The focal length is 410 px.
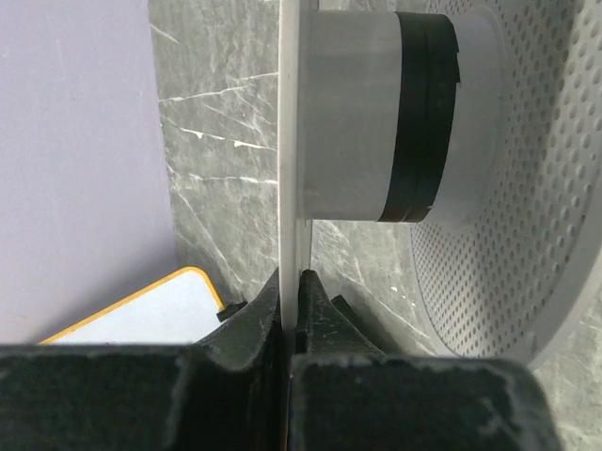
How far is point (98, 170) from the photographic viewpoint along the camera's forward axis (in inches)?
20.90

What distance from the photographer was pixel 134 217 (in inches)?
22.96

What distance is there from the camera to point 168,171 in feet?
1.928

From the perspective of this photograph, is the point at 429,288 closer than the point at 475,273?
No

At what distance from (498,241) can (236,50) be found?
37.7cm

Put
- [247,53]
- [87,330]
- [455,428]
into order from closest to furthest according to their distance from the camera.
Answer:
[455,428]
[247,53]
[87,330]

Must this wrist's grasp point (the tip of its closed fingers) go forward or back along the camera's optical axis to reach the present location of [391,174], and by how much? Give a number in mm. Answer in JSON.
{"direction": "back", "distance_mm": 24}

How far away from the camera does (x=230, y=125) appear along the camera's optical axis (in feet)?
1.510

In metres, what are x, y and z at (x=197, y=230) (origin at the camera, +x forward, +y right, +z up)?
(0.578, -0.146, -0.007)

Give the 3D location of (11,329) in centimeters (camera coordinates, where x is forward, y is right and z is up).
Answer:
(51.1, -35.8, -12.9)

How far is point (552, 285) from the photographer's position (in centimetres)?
9.2

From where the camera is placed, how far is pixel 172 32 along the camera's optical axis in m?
0.490

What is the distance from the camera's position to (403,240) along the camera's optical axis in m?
0.343

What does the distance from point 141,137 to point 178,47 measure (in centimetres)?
13.5

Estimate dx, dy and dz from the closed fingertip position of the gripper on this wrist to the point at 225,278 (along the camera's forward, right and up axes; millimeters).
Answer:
(411, -102, -54)

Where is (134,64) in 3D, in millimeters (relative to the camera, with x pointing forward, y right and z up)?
(524, -211, 206)

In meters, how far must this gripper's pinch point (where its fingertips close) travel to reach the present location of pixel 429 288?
0.059

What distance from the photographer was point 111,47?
19.67 inches

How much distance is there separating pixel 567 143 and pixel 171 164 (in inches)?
21.57

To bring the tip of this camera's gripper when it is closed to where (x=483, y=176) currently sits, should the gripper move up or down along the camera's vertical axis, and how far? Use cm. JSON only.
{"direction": "up", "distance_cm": 3.4}

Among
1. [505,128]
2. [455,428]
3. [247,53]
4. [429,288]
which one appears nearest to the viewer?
[455,428]

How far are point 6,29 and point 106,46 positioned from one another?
99 millimetres

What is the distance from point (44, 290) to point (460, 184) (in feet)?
1.827

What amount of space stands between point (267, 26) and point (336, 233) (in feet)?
0.676

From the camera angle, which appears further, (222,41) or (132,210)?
(132,210)

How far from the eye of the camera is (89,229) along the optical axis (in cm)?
54.5

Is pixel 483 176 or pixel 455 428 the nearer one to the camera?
pixel 455 428
